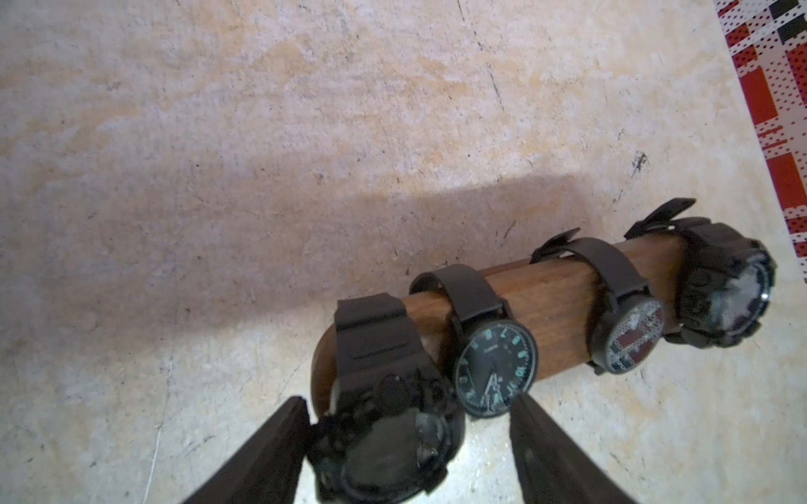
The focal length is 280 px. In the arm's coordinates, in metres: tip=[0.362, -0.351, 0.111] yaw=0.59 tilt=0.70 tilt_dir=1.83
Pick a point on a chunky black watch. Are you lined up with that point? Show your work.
Chunky black watch: at (727, 274)
Spot straight below the gripper: (408, 409)
Gap right in the image ≈ 0.165 m
Gap up in the image ≈ 0.047 m
Image right, in the arm's axes = (cos(yaw), sin(yaw)) = (cos(0.59), sin(0.59)) = (0.831, 0.556)
Image up, in the arm's axes = (-sin(yaw), cos(yaw)) = (-0.556, 0.831)
Move = gap right × image right + gap up × image up = 0.165 × (0.831, 0.556) + 0.047 × (-0.556, 0.831) = (0.111, 0.131) m
New position = tip + move = (0.362, -0.351) + (0.111, 0.131) = (0.473, -0.220) m
Distance to move = √(0.111² + 0.131²) = 0.172 m
Lined up (within 0.02 m)? 0.172 ≥ 0.02, so no
